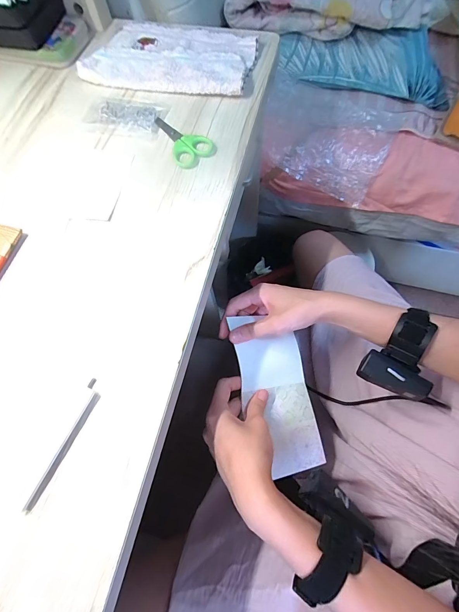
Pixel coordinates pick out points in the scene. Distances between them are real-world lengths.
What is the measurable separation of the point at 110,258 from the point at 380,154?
0.59 m

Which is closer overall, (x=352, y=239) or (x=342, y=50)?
(x=342, y=50)

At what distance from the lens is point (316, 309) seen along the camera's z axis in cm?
35.9

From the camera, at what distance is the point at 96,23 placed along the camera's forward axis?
0.47 meters

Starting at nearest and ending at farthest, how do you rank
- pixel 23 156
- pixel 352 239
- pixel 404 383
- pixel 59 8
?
1. pixel 404 383
2. pixel 23 156
3. pixel 59 8
4. pixel 352 239

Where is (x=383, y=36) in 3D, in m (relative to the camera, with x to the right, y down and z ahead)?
(0.322, -0.561, 0.645)

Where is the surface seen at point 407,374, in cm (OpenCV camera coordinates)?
(19.0, 7.3, 33.1)

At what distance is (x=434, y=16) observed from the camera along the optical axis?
76.6 centimetres

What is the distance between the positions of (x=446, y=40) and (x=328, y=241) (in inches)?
26.24

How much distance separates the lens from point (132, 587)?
1.367 ft

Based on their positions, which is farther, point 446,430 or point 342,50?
point 342,50

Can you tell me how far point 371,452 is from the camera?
377 mm

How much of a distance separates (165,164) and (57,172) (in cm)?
13.1

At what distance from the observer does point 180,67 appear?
41.2cm

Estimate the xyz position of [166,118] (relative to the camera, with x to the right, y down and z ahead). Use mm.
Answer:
(-80, -239, 396)

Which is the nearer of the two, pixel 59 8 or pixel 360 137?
pixel 59 8

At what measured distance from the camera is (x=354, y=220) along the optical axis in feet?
2.41

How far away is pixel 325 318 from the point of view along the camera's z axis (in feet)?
1.21

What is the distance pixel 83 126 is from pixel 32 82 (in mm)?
133

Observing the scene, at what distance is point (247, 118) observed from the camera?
39.1 centimetres

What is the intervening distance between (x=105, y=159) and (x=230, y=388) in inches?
12.33

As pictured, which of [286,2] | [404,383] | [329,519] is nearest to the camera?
[329,519]

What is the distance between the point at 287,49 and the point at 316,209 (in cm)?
33.9
